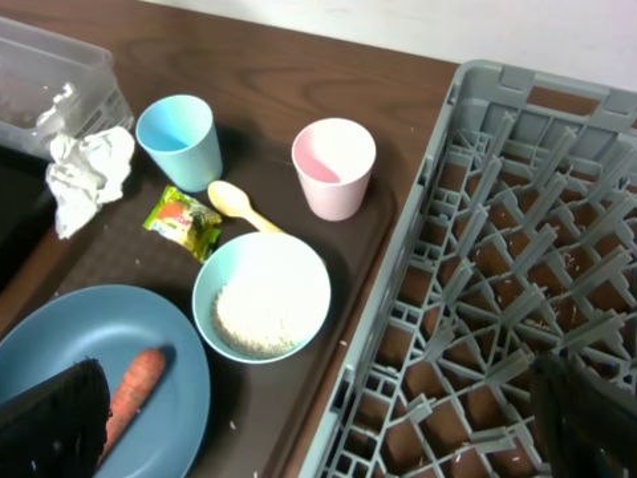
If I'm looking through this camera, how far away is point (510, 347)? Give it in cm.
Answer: About 37.6 cm
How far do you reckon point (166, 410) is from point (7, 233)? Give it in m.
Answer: About 0.255 m
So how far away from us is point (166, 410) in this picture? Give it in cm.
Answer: About 37.1 cm
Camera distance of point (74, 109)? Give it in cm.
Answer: About 43.9 cm
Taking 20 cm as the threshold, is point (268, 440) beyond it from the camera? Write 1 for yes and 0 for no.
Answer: 1
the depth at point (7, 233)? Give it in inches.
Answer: About 17.2 in
